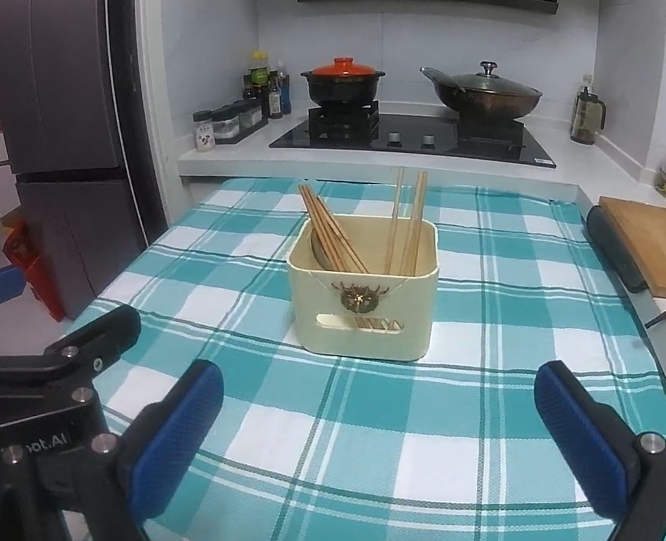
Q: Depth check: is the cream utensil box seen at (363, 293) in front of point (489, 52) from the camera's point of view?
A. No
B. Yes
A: B.
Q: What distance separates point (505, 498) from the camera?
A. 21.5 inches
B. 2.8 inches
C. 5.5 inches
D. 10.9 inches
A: D.
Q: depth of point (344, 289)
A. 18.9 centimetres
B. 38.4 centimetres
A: B.
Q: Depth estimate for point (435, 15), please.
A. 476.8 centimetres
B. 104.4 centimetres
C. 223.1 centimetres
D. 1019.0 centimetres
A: B.
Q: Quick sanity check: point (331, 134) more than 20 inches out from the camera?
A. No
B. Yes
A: B.
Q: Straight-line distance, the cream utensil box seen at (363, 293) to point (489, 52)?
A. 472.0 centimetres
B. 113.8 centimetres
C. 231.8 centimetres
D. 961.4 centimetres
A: B.
